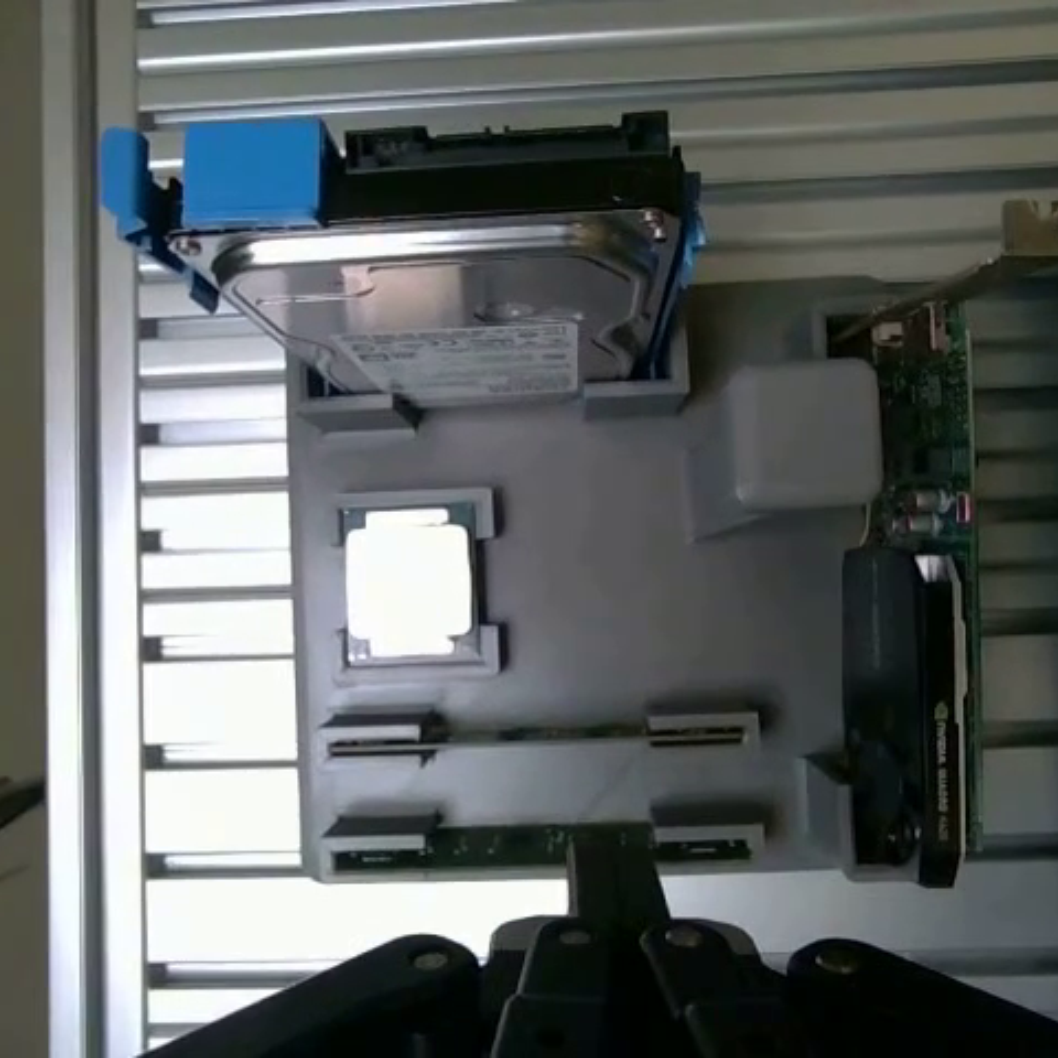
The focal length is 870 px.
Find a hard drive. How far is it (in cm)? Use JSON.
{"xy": [490, 265], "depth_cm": 17.5}
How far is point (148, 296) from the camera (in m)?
0.324
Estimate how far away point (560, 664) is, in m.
0.305
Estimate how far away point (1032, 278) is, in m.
0.310
